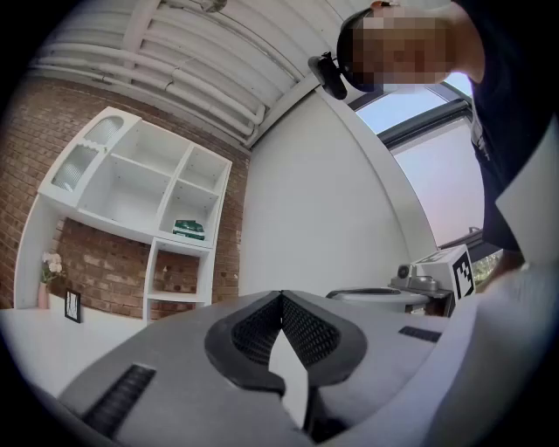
measured depth of pixel column 247, row 244 (cm) ... 101.0
sensor-to-pixel column 229, row 196 distance (cm) ... 116.5
range pixel column 243, row 232 to pixel column 281, row 319 (cm) ... 106.3
pixel column 243, row 277 distance to camera (cm) ... 93.6
camera-to-pixel column 300, row 162 distance (cm) ... 84.2
lens-to-pixel column 243, row 232 distance (cm) ... 111.0
depth of pixel column 281, row 319 (cm) ... 9.8
viewer distance to pixel column 263, row 197 (cm) ... 103.6
